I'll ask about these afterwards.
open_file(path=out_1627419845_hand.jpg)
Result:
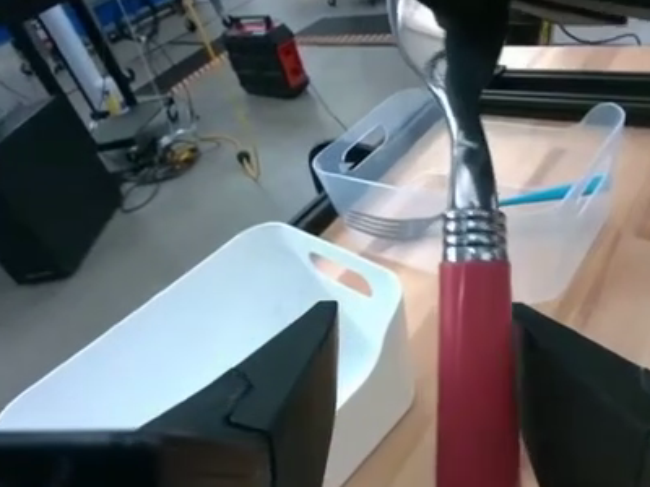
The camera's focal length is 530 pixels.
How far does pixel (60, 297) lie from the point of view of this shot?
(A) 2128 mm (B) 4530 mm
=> (A) 2128 mm
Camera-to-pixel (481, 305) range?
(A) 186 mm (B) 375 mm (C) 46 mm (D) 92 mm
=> (D) 92 mm
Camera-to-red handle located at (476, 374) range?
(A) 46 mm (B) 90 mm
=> (B) 90 mm
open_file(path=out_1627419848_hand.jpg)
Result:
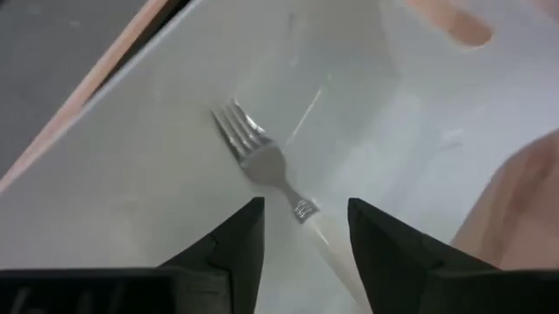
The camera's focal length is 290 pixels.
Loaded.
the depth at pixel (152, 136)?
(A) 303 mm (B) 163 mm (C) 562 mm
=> (B) 163 mm
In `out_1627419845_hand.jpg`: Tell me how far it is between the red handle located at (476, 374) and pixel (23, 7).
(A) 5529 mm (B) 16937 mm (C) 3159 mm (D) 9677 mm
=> (C) 3159 mm
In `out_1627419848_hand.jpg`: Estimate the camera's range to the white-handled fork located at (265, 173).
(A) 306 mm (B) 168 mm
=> (B) 168 mm
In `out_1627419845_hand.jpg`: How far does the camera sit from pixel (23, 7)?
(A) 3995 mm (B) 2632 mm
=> (B) 2632 mm
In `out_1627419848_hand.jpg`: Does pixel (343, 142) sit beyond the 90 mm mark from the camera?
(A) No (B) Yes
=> (B) Yes
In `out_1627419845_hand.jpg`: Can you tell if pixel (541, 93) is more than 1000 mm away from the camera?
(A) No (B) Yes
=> (A) No
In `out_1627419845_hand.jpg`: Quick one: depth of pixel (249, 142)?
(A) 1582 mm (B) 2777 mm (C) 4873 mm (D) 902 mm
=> (B) 2777 mm
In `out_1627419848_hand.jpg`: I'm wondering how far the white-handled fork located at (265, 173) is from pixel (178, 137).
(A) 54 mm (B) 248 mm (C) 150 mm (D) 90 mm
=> (A) 54 mm
